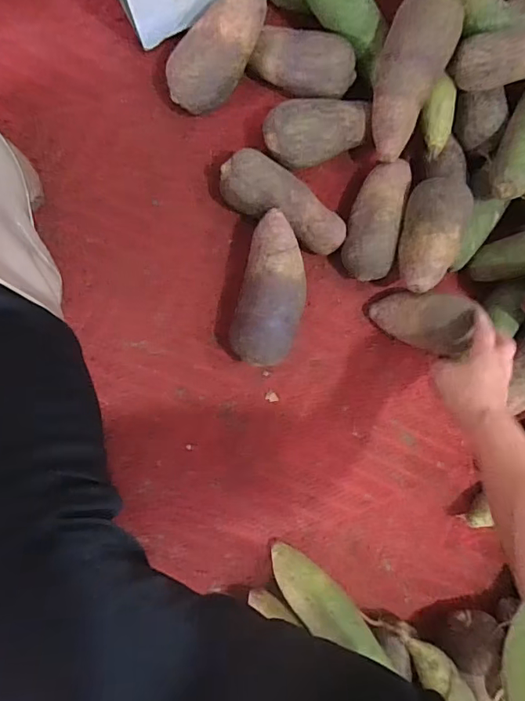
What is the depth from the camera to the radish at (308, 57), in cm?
56.2
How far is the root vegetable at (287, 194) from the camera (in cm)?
57.7
